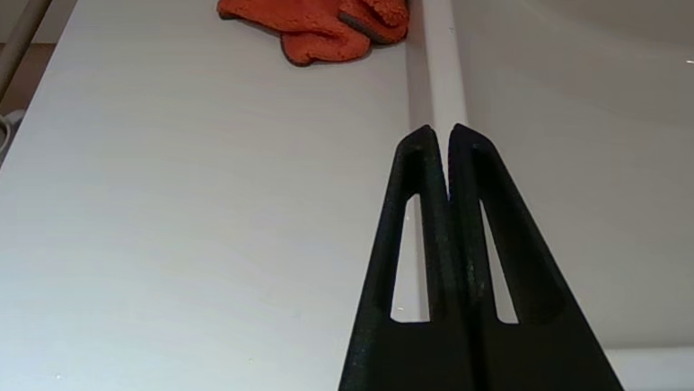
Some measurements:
[request] How far is pixel (270, 214) from where the picture was taken?
[reply] Roughly 30.2 centimeters
[request] Measure pixel (200, 285) to pixel (260, 382), straight line.
[reply] Roughly 5.6 centimeters
[request] How far does the camera sit from pixel (188, 39)?
[reply] Roughly 37.9 centimeters
[request] Depth to pixel (260, 382), please.
[reply] Roughly 25.1 centimeters
[request] depth from camera for pixel (331, 375)
[reply] Roughly 25.2 centimeters
[request] At what distance from the camera does pixel (200, 285) appear?
[reply] Roughly 28.0 centimeters
